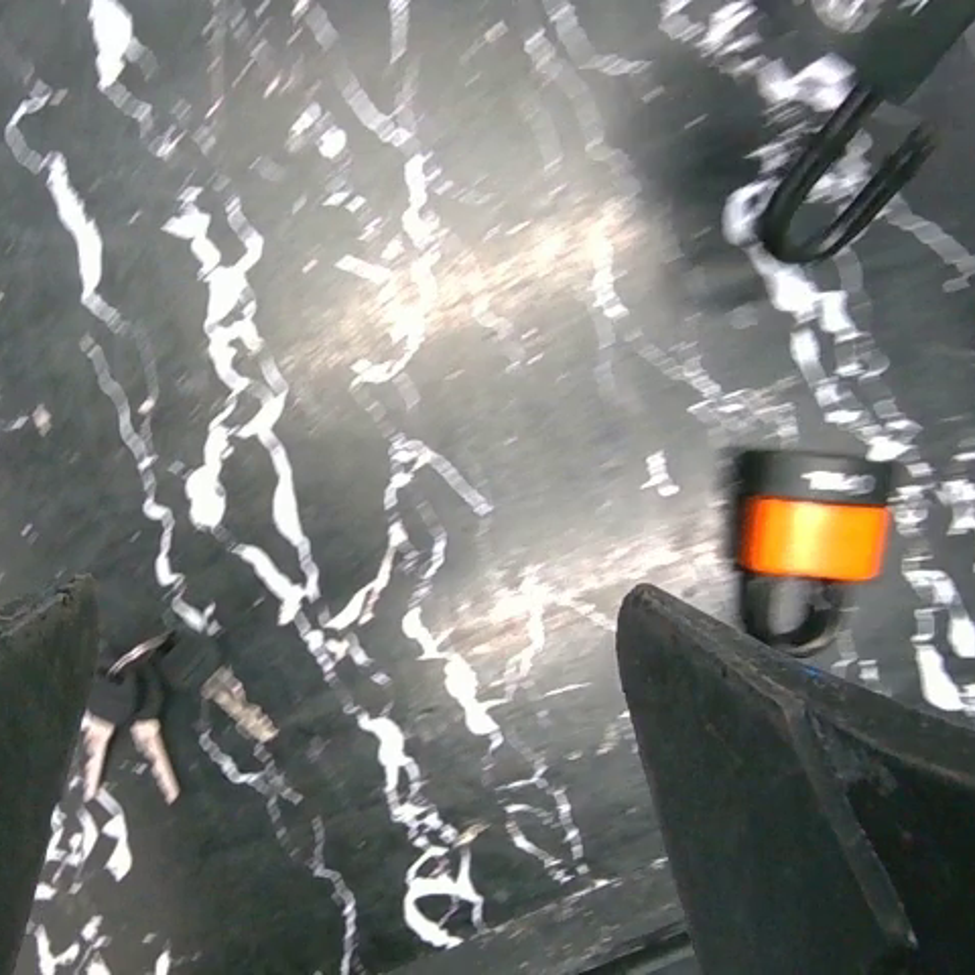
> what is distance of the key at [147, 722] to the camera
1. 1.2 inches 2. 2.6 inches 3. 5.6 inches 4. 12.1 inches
4. 12.1 inches
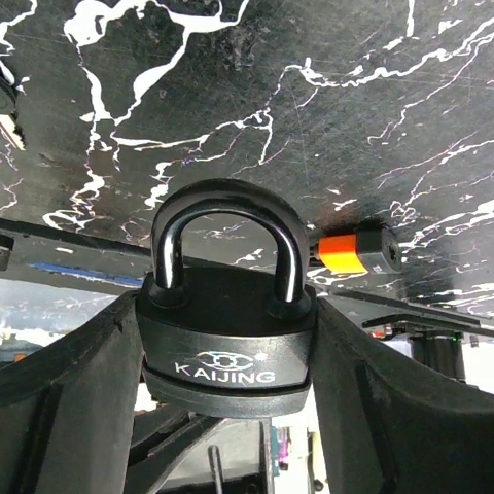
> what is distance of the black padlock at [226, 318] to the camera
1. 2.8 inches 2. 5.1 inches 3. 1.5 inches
2. 5.1 inches
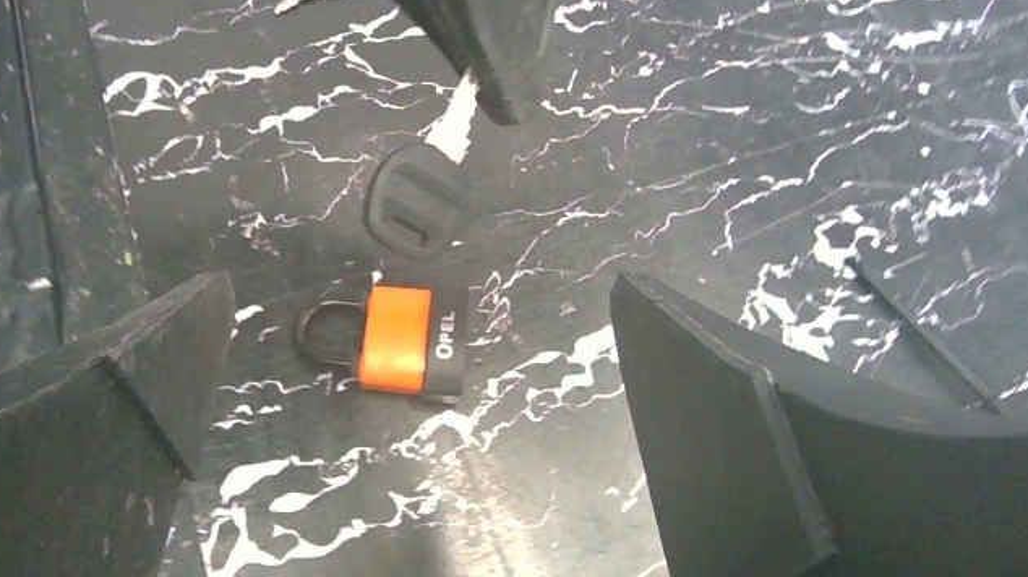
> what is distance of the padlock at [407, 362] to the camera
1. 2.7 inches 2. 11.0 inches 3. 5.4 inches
2. 11.0 inches
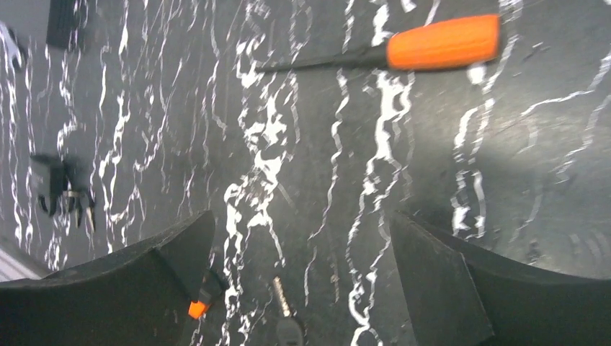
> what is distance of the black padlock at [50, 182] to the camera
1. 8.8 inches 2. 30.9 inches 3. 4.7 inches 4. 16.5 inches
4. 16.5 inches
